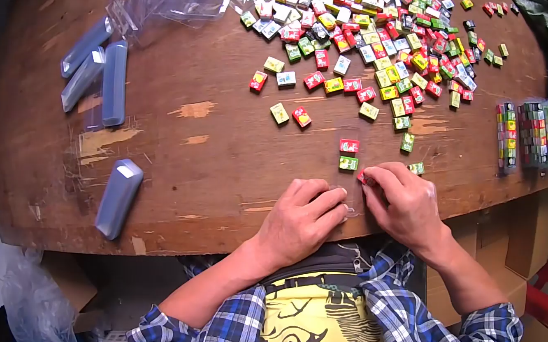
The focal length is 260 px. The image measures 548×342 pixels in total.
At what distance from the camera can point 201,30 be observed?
33.4 centimetres

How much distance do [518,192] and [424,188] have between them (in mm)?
323

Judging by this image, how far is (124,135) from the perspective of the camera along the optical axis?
14.07 inches

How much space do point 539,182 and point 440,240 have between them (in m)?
0.370

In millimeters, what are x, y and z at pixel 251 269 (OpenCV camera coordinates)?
(-31, 128, 313)

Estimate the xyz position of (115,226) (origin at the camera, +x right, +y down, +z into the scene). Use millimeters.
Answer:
(-264, 89, 351)

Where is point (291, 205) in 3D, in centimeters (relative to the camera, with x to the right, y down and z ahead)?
(2.2, 4.3, 31.0)

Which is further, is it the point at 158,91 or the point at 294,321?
the point at 158,91

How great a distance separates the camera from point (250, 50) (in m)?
0.337

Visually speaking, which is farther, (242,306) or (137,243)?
(137,243)

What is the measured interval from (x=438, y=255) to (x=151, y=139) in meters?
0.442

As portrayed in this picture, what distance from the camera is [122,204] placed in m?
0.343

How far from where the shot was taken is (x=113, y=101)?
0.332m

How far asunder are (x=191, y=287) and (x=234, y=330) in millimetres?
134

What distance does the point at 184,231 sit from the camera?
1.216 feet

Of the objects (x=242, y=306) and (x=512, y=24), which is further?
(x=512, y=24)

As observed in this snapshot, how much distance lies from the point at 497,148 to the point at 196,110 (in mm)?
517

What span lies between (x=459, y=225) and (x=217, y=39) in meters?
0.648

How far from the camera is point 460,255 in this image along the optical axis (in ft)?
0.865

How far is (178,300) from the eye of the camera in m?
0.304

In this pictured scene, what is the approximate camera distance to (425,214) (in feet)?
0.874
